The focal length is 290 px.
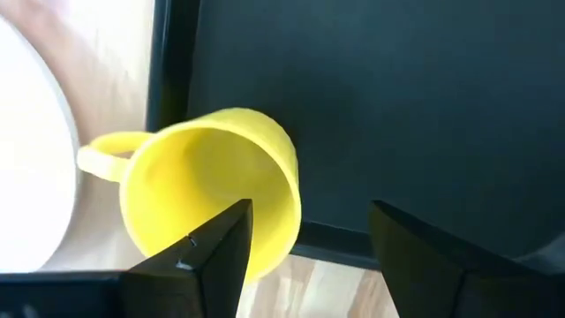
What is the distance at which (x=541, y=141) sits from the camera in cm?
21.5

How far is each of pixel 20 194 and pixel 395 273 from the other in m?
0.321

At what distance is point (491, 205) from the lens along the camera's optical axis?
0.228 metres

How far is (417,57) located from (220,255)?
0.677 ft

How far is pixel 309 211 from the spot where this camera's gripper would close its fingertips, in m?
0.134

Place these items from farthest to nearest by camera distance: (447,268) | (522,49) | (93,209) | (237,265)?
(93,209) → (522,49) → (237,265) → (447,268)

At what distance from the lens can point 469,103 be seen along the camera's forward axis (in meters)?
0.215

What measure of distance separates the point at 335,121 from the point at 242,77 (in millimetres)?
80

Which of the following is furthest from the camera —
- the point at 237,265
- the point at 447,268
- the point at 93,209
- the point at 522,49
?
the point at 93,209

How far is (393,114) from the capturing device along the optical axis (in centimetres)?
22.0

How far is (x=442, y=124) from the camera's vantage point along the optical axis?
220 millimetres

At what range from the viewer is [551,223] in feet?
0.752

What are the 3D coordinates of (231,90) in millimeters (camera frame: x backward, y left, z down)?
(-221, 41, -55)

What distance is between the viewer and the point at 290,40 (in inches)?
8.30

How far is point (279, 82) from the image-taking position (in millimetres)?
219

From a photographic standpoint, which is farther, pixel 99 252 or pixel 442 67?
pixel 99 252

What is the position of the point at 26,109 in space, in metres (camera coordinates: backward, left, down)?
(-0.236, 0.217, -0.043)

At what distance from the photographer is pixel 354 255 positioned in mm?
235

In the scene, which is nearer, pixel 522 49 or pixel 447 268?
pixel 447 268

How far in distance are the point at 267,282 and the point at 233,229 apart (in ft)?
0.724

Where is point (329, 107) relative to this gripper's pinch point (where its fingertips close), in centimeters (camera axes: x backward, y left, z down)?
(-11.2, -2.4, -6.1)

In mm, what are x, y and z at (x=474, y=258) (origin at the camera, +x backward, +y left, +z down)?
(-62, -41, 21)

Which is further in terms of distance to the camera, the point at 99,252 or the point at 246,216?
the point at 99,252

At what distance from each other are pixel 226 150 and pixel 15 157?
19.1cm

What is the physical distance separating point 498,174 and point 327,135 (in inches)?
5.41

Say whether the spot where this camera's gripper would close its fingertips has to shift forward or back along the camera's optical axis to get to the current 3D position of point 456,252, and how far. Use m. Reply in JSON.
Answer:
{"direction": "back", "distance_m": 0.044}

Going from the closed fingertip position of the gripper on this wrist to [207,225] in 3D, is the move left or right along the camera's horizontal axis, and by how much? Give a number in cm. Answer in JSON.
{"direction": "left", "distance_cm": 3.1}
